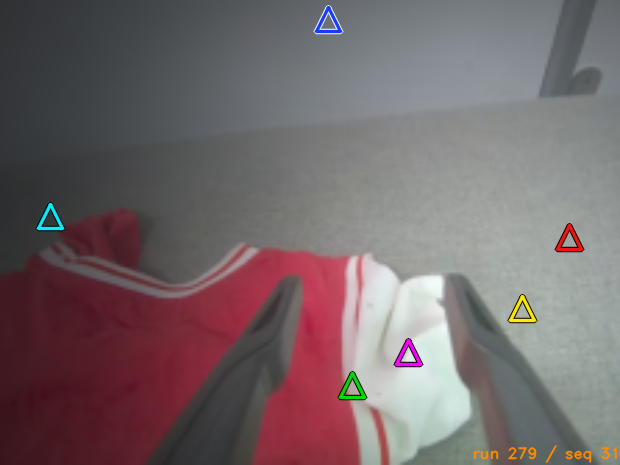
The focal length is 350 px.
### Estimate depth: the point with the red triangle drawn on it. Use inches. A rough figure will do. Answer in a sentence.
The point with the red triangle drawn on it sits 8 inches from the camera.

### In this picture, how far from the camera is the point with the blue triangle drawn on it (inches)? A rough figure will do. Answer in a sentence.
Seen from the camera, the point with the blue triangle drawn on it lies at a depth of 16 inches.

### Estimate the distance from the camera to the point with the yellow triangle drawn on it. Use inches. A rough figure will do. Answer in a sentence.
The point with the yellow triangle drawn on it is at a depth of 8 inches.

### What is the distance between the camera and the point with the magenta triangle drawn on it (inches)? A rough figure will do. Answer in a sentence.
The point with the magenta triangle drawn on it is at a depth of 7 inches.

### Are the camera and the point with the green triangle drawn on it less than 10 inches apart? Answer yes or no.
yes

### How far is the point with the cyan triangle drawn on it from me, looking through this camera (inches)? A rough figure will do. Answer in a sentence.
The range from the camera to the point with the cyan triangle drawn on it is 15 inches.

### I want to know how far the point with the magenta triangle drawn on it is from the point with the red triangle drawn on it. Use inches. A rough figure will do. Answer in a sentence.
Between the point with the magenta triangle drawn on it and the point with the red triangle drawn on it, the distance is 6 inches.

